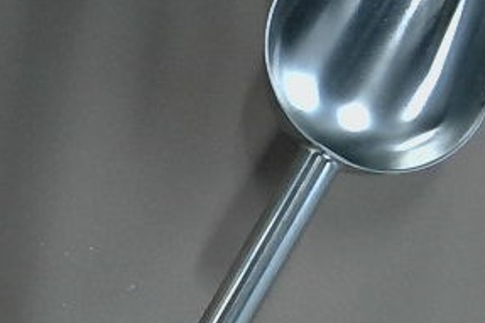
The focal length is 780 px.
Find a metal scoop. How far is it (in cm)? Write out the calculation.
Position in the image: (392, 21)
Edge pixels: (274, 91), (453, 151)
Apparent size = sqrt((453 - 274)**2 + (151 - 91)**2) = 189 px
Actual size ~ 7.6 cm
Depth = focal length * actual size / apparent size = 780 * 7.6 / 189 = 31.4 cm
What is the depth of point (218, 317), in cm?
30.5
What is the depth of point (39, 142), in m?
0.350
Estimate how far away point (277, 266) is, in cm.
31.1
